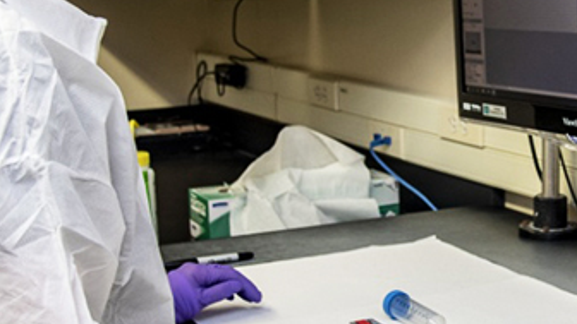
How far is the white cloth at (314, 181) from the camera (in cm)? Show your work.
Edges: (229, 211), (380, 211)
True span ≈ 27.3 cm
Span in pixels = 380 − 229 = 151 px
Focal length ≈ 1060 px
Depth = focal length × true span ÷ span in pixels = 1060 × 27.3 ÷ 151 = 191.6 cm
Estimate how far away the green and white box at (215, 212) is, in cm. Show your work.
Edges: (212, 185), (212, 239)
True span ≈ 9.8 cm
Span in pixels = 239 − 185 = 54 px
Depth = focal length × true span ÷ span in pixels = 1060 × 9.8 ÷ 54 = 192.4 cm
